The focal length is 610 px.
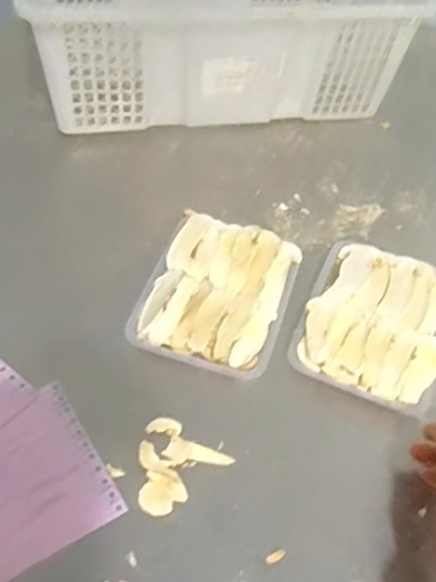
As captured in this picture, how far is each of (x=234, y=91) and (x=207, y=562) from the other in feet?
1.73

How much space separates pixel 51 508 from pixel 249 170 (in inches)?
17.67

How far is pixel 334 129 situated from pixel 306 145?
5.5cm

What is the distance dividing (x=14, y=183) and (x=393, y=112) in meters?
0.51

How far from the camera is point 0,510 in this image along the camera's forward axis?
47.8cm

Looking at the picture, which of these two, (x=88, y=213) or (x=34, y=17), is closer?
(x=34, y=17)

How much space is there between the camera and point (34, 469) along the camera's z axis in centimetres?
50.2

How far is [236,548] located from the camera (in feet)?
1.55

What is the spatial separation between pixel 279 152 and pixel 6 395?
44.4 cm

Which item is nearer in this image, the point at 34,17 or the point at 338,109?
the point at 34,17

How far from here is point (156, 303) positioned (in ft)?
1.92

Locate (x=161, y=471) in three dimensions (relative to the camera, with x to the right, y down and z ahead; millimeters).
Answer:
(-46, 148, 504)

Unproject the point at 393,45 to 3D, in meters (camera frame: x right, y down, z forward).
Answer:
(0.210, -0.293, 0.735)

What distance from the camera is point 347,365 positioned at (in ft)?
1.84

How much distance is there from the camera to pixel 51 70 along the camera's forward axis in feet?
2.23

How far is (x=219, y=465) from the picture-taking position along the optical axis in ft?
1.68

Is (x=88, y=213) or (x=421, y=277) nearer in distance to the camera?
(x=421, y=277)

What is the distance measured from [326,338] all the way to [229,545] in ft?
0.67

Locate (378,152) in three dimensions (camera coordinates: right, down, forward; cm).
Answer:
(20.7, -17.8, 78.9)

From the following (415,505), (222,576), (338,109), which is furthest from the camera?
(338,109)

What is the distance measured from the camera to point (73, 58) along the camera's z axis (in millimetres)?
674

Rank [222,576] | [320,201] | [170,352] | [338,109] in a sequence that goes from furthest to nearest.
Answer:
[338,109]
[320,201]
[170,352]
[222,576]

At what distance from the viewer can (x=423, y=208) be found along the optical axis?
28.89 inches
